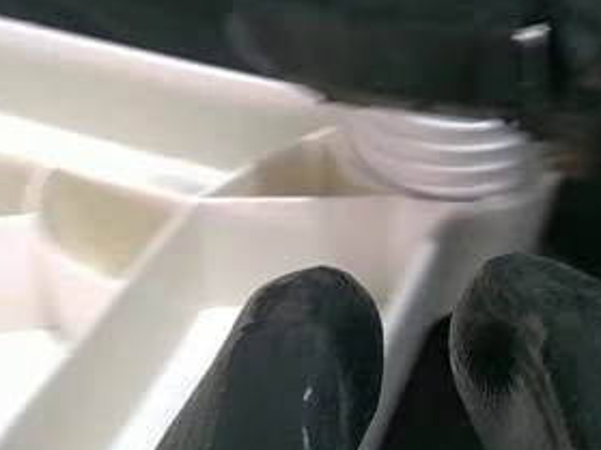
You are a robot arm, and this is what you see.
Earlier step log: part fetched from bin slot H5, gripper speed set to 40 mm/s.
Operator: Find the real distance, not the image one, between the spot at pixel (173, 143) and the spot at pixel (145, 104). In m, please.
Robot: 0.011
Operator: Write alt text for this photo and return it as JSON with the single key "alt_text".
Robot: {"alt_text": "Close-up of two dark gripper fingertips at a white part with thin dividing walls, with a ridged pale ring behind them."}
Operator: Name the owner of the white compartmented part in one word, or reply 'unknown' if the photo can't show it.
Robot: Unknown
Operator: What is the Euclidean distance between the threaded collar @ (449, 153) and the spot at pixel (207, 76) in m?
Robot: 0.064
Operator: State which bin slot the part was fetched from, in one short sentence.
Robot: The part was fetched from bin slot H5.
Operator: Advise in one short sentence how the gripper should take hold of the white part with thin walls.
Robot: Close the fingers gently on either side of one wall so the thin material isn't bent or cracked.
